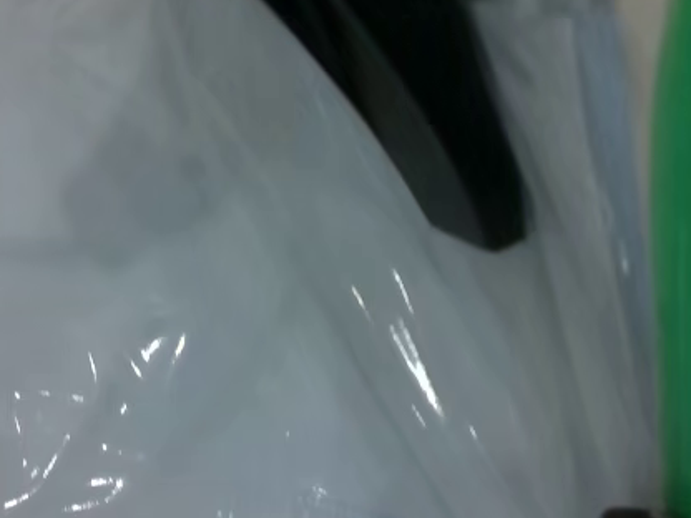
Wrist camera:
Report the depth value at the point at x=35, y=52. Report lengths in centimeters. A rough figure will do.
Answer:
29
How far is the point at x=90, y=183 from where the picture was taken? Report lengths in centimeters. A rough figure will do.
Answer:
28
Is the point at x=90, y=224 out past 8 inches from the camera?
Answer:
yes
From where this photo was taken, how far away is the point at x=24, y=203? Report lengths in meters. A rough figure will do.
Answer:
0.28
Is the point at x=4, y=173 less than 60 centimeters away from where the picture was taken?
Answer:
yes
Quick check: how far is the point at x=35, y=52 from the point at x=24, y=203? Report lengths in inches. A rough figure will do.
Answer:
2
